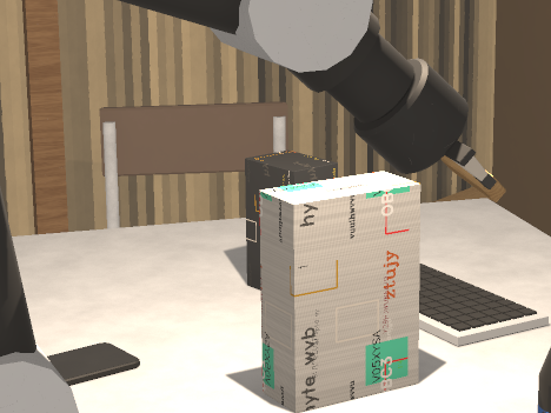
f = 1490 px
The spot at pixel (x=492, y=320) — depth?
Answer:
Approx. 5.5 ft.
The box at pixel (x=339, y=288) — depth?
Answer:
Approx. 4.8 ft.
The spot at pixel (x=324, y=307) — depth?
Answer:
Approx. 4.8 ft.
